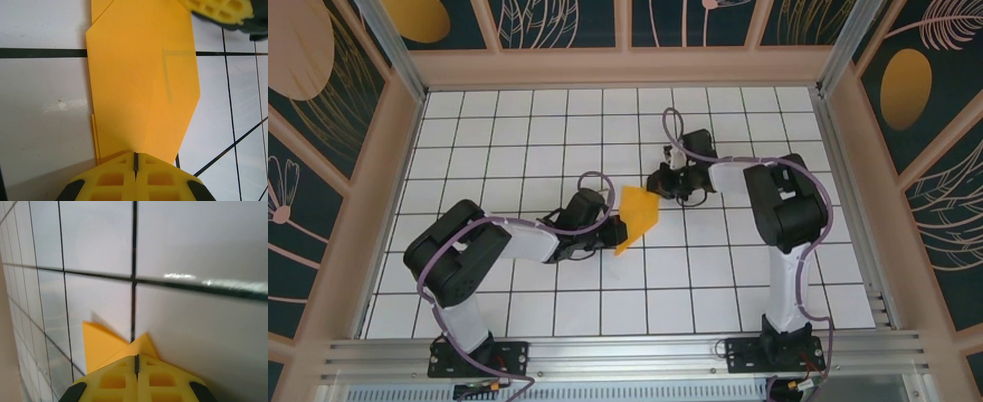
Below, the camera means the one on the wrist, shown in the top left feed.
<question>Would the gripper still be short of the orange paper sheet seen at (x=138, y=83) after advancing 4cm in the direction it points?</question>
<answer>no</answer>
